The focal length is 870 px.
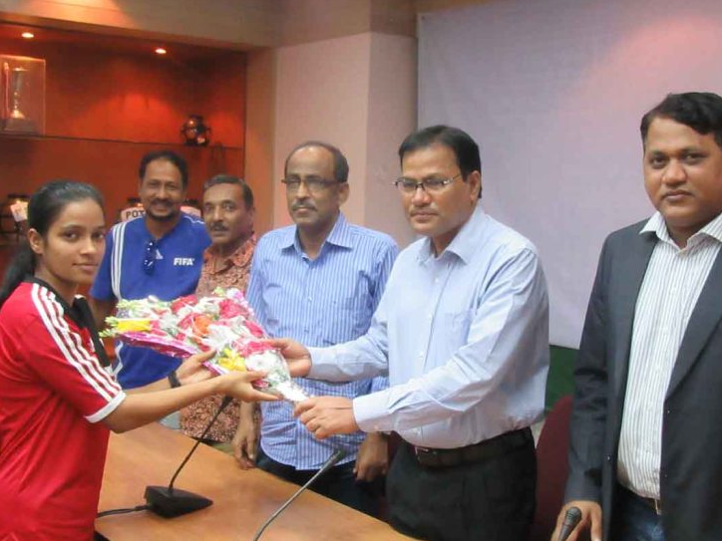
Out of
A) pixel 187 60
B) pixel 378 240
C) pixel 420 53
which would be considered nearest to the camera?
pixel 378 240

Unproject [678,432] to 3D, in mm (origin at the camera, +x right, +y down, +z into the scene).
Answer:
(621, 318, 1677)

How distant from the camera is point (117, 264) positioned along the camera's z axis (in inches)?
137

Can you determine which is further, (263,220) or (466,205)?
(263,220)

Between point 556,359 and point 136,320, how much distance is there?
2648 millimetres

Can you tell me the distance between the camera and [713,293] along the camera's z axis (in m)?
1.67

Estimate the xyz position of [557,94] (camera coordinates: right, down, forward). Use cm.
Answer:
(97, -87, 426)

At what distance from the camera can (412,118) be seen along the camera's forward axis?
5.04 meters

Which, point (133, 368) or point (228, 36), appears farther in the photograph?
point (228, 36)

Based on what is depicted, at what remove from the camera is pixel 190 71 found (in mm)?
6057

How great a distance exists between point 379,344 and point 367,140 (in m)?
2.61

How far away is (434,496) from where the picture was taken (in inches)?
82.5

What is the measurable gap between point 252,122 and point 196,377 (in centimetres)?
372

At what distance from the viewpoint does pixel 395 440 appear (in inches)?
117

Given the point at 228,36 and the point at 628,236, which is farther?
the point at 228,36

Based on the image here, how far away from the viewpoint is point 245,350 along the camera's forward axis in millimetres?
2165

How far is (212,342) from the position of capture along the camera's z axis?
2182mm

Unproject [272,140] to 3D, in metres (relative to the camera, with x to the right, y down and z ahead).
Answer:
(-0.56, -0.83, 5.56)

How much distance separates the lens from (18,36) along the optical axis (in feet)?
17.1

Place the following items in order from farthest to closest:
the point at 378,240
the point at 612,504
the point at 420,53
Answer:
the point at 420,53
the point at 378,240
the point at 612,504

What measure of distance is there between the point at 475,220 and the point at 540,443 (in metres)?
1.21

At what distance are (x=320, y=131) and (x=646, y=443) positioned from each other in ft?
12.2

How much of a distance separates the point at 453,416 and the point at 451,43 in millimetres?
3206
